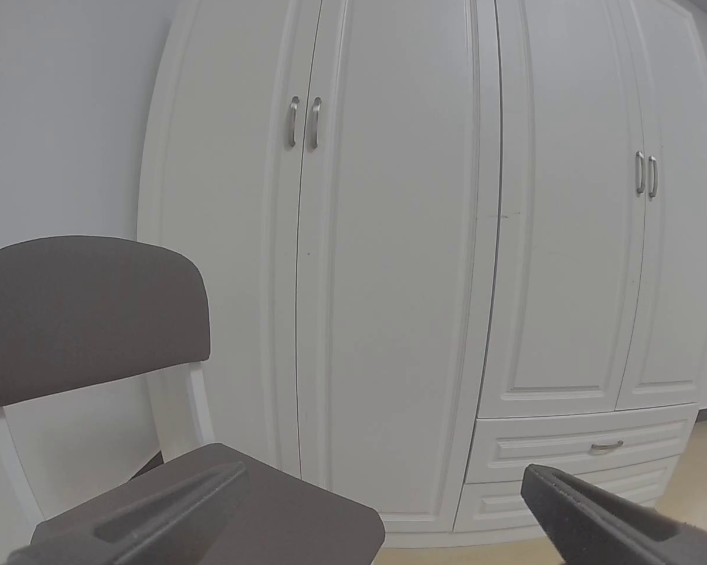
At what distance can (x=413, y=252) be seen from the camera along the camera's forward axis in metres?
0.589

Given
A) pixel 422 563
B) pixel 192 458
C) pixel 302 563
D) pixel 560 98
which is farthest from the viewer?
pixel 422 563

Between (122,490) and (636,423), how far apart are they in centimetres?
114.4

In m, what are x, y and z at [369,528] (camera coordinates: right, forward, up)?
(0.015, 0.315, -0.316)

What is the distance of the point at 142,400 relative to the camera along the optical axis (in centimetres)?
83.3

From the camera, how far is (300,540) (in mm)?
290

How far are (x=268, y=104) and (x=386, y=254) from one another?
15.89 inches

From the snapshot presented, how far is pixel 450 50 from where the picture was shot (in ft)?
1.817

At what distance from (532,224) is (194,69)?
83.1 cm

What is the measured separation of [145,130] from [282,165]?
62.3 centimetres

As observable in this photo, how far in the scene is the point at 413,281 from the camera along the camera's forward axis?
0.592 m

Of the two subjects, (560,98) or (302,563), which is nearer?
(302,563)

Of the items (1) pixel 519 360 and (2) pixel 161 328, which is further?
(1) pixel 519 360

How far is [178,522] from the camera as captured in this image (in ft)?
0.175

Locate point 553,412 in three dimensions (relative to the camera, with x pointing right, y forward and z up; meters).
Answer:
(0.469, 0.581, -0.298)

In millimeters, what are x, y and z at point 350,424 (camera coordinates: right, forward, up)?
(-11, 622, -311)

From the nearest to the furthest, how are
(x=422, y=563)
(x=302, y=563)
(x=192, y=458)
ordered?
(x=302, y=563) → (x=192, y=458) → (x=422, y=563)

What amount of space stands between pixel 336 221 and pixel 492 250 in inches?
12.48

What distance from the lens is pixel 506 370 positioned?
587 mm

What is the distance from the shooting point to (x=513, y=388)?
1.929 ft

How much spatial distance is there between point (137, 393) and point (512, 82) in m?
1.310

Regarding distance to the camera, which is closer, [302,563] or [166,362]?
[302,563]

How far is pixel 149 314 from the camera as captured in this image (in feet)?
1.390
